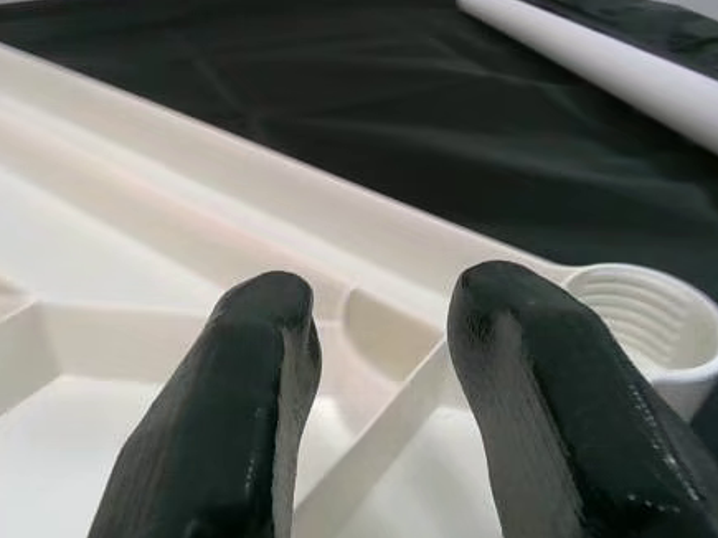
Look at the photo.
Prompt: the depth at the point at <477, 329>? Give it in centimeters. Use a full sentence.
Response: The point at <477, 329> has a depth from the camera of 8.9 centimeters.

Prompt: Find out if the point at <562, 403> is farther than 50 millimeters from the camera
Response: yes

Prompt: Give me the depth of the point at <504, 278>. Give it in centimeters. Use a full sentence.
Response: From the lens, the point at <504, 278> is about 9.0 centimeters away.

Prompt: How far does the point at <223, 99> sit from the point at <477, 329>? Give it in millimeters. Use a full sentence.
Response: The distance of the point at <477, 329> from the point at <223, 99> is about 329 millimeters.

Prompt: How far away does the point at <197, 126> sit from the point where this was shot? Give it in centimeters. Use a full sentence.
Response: The point at <197, 126> is at a depth of 28.7 centimeters.

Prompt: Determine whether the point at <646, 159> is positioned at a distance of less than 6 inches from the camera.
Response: no

